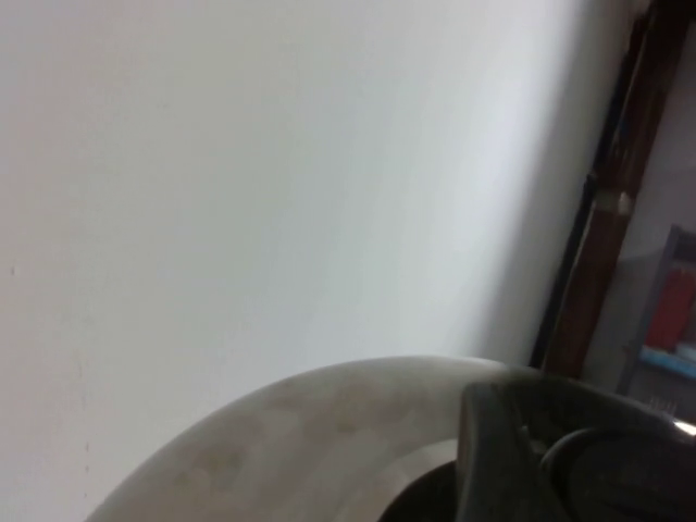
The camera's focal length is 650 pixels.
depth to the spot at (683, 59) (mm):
828
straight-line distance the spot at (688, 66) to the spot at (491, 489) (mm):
904
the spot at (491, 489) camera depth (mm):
78
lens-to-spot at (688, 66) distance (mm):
830
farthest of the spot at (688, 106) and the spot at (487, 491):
spot at (688, 106)
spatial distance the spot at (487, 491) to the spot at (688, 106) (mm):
884
